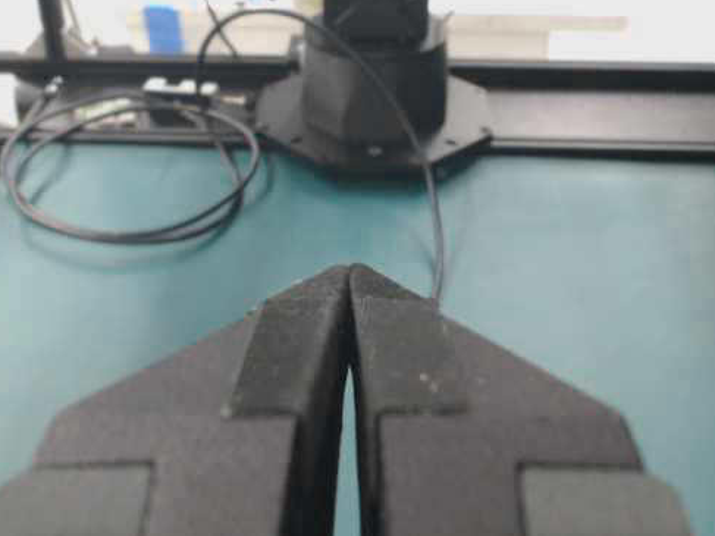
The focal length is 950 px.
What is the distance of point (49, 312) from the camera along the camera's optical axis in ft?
1.750

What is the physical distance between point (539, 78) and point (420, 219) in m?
0.208

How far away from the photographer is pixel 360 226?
620 mm

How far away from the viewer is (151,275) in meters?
0.565

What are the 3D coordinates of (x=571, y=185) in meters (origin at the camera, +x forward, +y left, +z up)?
(0.664, -0.149, 0.057)

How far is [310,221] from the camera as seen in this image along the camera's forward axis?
2.043 feet

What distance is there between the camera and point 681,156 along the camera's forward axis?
2.241 feet

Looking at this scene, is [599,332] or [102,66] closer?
[599,332]

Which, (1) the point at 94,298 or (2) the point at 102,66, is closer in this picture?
(1) the point at 94,298

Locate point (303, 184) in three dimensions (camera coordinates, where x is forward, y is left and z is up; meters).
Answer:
(0.664, 0.038, 0.058)

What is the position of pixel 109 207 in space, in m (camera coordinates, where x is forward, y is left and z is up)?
(0.626, 0.162, 0.039)

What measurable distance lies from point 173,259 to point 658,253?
0.299 meters

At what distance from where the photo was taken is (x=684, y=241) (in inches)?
23.91

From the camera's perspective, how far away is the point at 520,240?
0.602 meters

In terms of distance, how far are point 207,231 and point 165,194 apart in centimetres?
5.8

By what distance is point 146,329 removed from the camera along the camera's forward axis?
522 mm

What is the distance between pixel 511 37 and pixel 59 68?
0.612 meters

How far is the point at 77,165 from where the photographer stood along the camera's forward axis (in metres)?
0.672

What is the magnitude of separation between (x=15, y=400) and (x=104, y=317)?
0.074 metres

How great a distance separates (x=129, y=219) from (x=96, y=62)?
0.218 m
